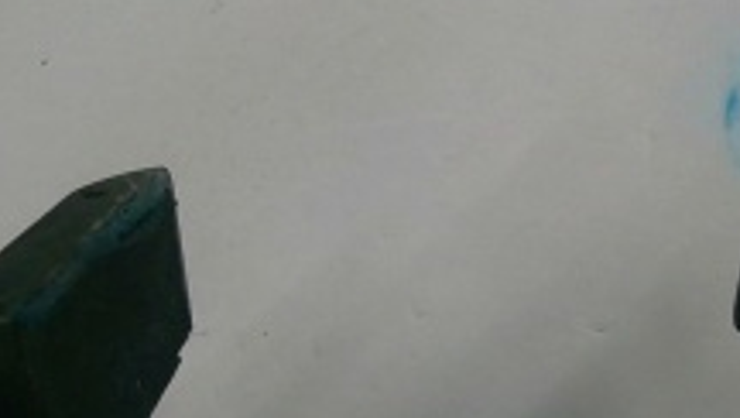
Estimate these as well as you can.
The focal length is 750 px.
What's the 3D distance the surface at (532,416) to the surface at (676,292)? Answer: 37 millimetres or so.
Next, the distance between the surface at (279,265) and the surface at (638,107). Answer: It's about 89 millimetres.
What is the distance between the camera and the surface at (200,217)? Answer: Somewhere near 185 millimetres.
